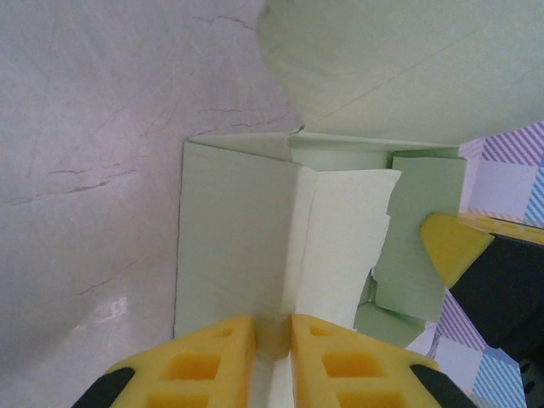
The spot at pixel <282, 357> appears at a camera distance of 4 in.
The spot at pixel <243, 215> appears at a camera distance of 4 in.
The spot at pixel <428, 378> appears at a camera distance of 2 in.
The spot at pixel <414, 286> appears at a camera distance of 8 in.
The spot at pixel <22, 308> appears at a camera distance of 3 in.
The spot at pixel <210, 151> appears at a camera distance of 4 in.
From the viewpoint of this photo, the spot at pixel <65, 340> is 3 in away.
